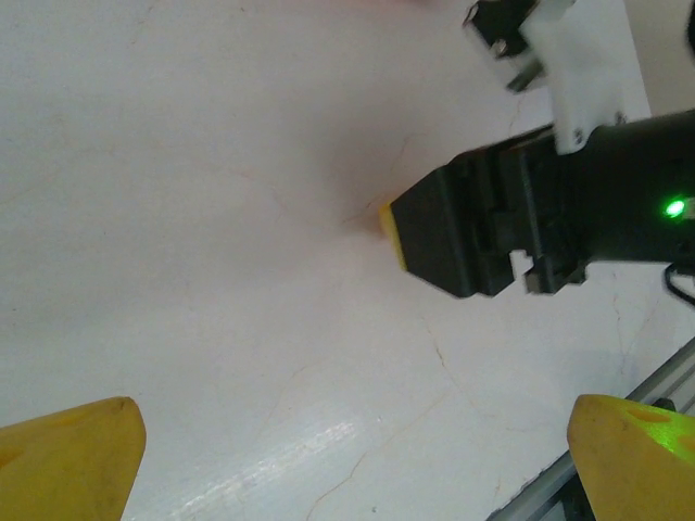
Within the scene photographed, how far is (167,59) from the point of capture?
0.688ft

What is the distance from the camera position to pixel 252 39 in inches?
9.30

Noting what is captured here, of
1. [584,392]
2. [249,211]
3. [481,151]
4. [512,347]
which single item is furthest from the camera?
[584,392]

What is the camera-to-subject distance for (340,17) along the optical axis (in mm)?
272

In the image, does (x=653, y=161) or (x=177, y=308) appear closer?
(x=653, y=161)

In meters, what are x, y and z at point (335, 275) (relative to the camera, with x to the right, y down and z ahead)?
(-0.007, 0.009, 0.246)

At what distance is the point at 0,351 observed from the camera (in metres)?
0.161

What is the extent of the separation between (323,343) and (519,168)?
0.137 m

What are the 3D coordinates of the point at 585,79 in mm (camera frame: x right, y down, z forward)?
(89, -68, 159)

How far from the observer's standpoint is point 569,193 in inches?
6.35

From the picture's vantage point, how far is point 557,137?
15.9 centimetres

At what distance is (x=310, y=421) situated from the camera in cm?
22.6

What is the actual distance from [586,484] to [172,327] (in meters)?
0.170

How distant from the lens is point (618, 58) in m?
0.486

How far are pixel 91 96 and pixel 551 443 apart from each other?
1.243 ft

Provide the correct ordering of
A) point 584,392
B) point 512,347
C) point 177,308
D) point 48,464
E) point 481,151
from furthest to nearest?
point 584,392, point 512,347, point 177,308, point 481,151, point 48,464

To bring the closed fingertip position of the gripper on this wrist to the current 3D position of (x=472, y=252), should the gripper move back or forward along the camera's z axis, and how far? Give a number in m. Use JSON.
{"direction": "forward", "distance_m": 0.087}

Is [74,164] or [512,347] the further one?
[512,347]

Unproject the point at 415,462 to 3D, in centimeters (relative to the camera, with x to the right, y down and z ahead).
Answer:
(4.1, 12.4, 25.9)

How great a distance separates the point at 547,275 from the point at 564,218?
2.3 cm

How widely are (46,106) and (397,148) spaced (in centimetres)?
19.3

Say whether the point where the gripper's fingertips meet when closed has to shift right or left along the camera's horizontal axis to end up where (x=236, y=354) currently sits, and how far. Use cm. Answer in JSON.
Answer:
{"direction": "left", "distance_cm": 5.6}

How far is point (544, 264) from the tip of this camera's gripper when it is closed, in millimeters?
106

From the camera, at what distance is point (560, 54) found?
15.2 centimetres

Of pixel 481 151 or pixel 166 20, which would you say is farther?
pixel 166 20

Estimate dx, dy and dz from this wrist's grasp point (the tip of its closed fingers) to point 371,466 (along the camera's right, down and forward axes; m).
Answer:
(0.012, 0.083, 0.149)

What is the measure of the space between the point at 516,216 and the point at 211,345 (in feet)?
0.484
